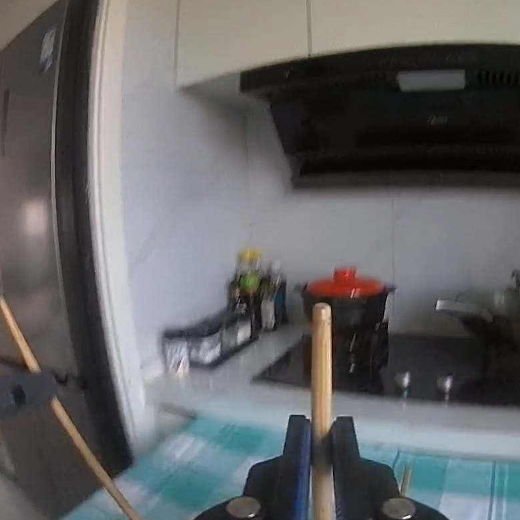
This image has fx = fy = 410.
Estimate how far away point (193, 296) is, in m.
1.10
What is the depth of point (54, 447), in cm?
110.0
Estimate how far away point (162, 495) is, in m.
0.60
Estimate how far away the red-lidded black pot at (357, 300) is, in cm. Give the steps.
True span: about 20.4 cm
Edge pixels: (308, 284), (385, 316)
Span in the image = sqrt((385 - 308)^2 + (316 - 284)^2) = 83 px
Depth = focal length * true span / span in the image = 410 * 20.4 / 83 = 100.8 cm
